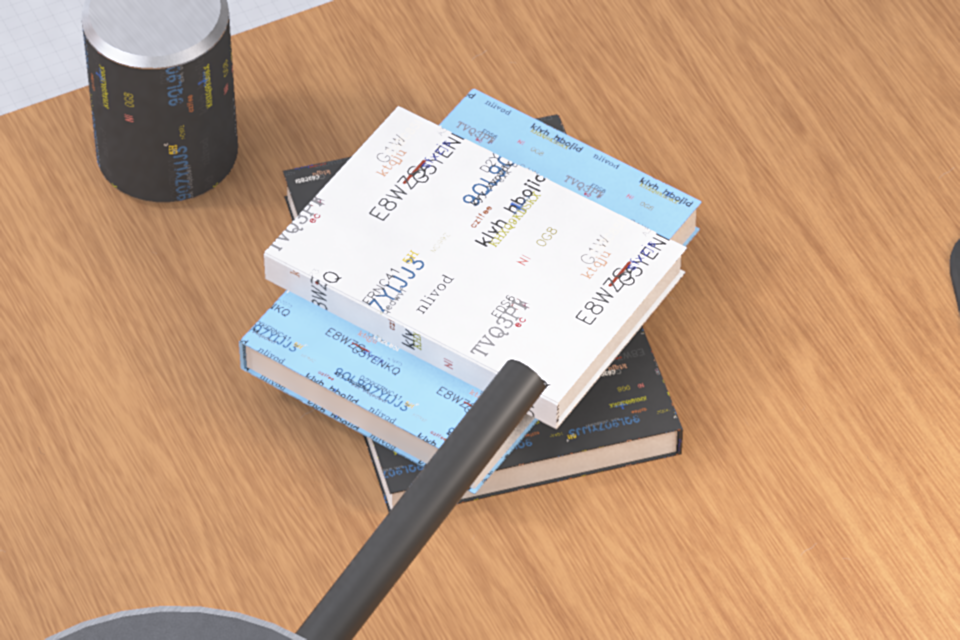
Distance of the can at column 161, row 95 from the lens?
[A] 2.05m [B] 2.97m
A
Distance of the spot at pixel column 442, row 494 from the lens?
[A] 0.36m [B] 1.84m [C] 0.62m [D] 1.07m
B
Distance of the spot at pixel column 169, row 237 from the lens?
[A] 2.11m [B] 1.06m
A
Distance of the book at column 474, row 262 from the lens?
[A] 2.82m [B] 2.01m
B
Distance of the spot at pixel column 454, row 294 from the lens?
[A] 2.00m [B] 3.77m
A
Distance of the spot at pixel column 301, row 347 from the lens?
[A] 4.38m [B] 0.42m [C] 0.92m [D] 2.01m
D
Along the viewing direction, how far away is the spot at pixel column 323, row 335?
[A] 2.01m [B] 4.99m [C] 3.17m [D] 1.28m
A
